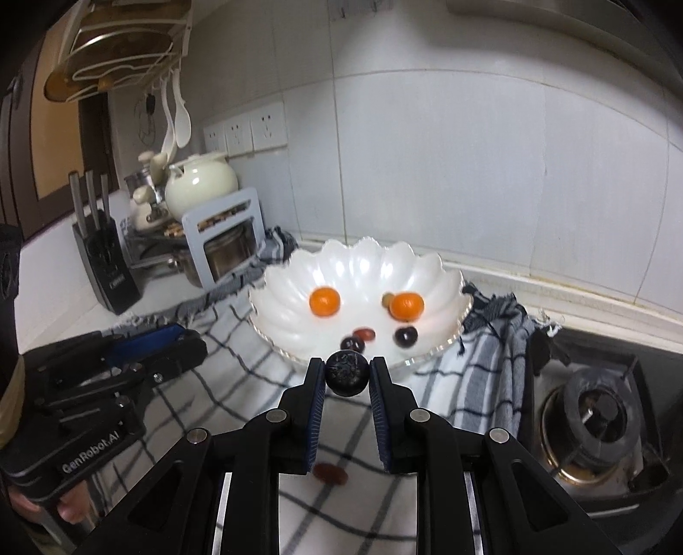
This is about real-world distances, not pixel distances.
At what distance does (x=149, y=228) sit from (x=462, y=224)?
0.65 m

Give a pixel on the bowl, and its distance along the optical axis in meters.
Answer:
(278,293), 0.380 meters

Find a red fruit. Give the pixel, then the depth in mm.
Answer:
[328,474], 187 mm

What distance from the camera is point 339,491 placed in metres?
0.17

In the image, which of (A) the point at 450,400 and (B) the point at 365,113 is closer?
(A) the point at 450,400

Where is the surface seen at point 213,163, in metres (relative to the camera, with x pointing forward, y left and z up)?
(0.433, 0.244, 0.221)

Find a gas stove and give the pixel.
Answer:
[602, 406]

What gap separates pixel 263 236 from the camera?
55.4cm

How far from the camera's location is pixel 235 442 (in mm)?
67

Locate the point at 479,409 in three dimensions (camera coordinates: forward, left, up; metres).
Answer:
(0.221, -0.141, -0.133)

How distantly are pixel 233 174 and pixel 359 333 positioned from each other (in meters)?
0.40

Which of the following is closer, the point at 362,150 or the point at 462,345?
the point at 462,345

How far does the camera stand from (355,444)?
217 millimetres

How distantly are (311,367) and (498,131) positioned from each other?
38.6 cm

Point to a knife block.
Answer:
[105,264]

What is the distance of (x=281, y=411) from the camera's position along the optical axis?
7.7cm

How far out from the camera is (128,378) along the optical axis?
8.6cm

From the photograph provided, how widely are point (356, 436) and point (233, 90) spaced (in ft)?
2.12

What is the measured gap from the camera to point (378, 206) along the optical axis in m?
0.44

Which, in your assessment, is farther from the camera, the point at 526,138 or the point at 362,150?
the point at 362,150

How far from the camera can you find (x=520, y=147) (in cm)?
28.3
